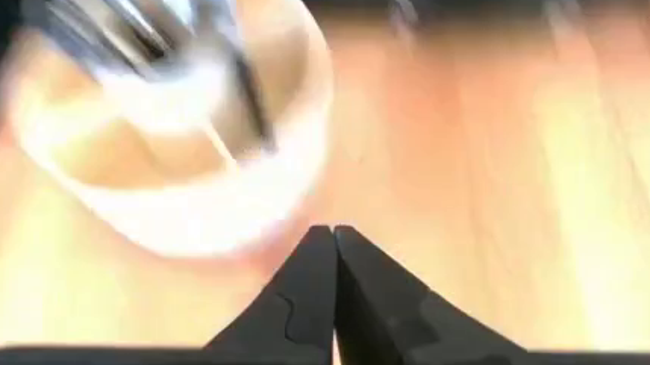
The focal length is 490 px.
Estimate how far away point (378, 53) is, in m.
0.338
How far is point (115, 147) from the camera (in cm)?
21.7
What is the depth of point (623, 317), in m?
0.245
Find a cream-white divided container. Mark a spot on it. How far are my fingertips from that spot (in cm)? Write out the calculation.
Where the fingertips would meet: pixel (331, 259), depth ~ 10.9 cm
Cream-white divided container: pixel (196, 209), depth ~ 20.5 cm
Ahead = object depth - fingertip depth = 20.5 - 10.9 = 9.6 cm
Right of the fingertips ~ -4.7 cm
Down from the fingertips ~ -0.4 cm
Total distance = sqrt(ahead**2 + right**2 + down**2) = sqrt(9.6**2 + (-4.7)**2 + (-0.4)**2) = 10.7 cm
